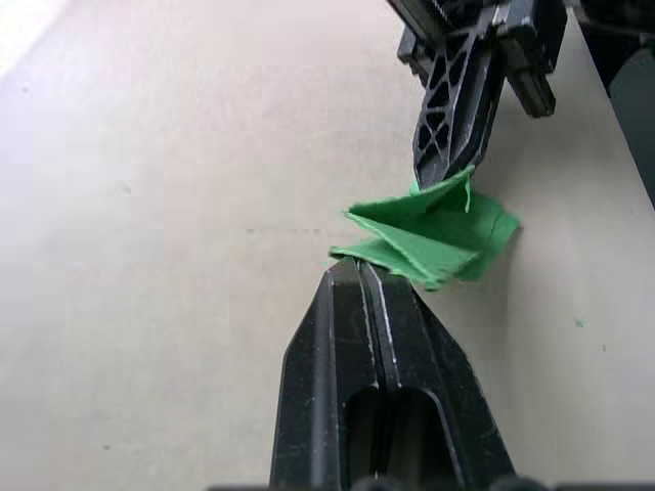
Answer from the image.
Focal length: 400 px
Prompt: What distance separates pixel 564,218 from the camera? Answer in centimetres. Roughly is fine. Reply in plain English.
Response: The distance between the lens and pixel 564,218 is 19 centimetres.

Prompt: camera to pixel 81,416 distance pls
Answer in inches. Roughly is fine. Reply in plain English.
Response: The z-distance from the camera to pixel 81,416 is 5 inches.

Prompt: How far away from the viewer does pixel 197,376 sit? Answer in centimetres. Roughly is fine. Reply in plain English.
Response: Looking through the camera, pixel 197,376 is about 13 centimetres away.

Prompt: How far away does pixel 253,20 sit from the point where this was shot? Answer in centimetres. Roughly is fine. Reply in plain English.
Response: The depth of pixel 253,20 is 24 centimetres.

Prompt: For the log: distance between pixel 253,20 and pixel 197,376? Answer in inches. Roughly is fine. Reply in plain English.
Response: Going straight from pixel 253,20 to pixel 197,376 covers 8 inches.

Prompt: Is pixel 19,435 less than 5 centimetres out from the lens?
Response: No.

